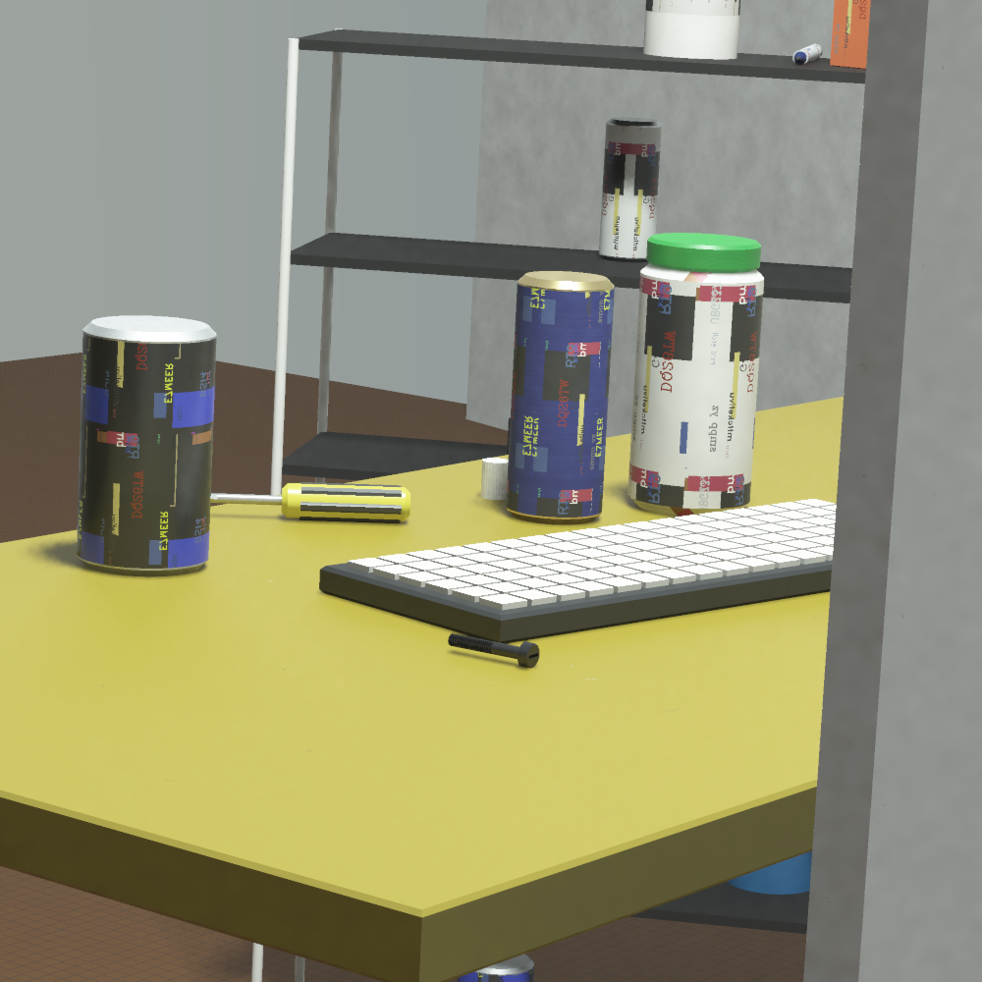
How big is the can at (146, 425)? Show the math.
Actual size ~ 13.0 cm
Opposite edges: (141, 576), (150, 316)
Apparent size = sqrt((150 - 141)**2 + (576 - 316)**2) = 260 px
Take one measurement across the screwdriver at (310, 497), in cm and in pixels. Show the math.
Actual size ~ 2.0 cm
Opposite edges: (310, 519), (311, 482)
Apparent size = sqrt((311 - 310)**2 + (519 - 482)**2) = 37 px
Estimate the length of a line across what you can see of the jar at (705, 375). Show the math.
Actual size ~ 6.8 cm
Opposite edges: (634, 371), (757, 378)
Apparent size = sqrt((757 - 634)**2 + (378 - 371)**2) = 123 px
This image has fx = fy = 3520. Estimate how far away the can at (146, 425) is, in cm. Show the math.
Depth = focal length * actual size / apparent size = 3520 * 13.0 / 260 = 176.0 cm
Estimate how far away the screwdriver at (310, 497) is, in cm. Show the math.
Depth = focal length * actual size / apparent size = 3520 * 2.0 / 37 = 190.3 cm
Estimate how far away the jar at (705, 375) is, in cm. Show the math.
Depth = focal length * actual size / apparent size = 3520 * 6.8 / 123 = 194.6 cm
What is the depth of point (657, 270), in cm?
195.4
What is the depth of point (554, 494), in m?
1.918
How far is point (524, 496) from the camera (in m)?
1.925
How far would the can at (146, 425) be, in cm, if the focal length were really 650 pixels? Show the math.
Depth = focal length * actual size / apparent size = 650 * 13.0 / 260 = 32.5 cm
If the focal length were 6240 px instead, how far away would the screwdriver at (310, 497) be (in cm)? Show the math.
Depth = focal length * actual size / apparent size = 6240 * 2.0 / 37 = 337.3 cm
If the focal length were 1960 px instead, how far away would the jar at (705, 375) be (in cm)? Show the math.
Depth = focal length * actual size / apparent size = 1960 * 6.8 / 123 = 108.4 cm
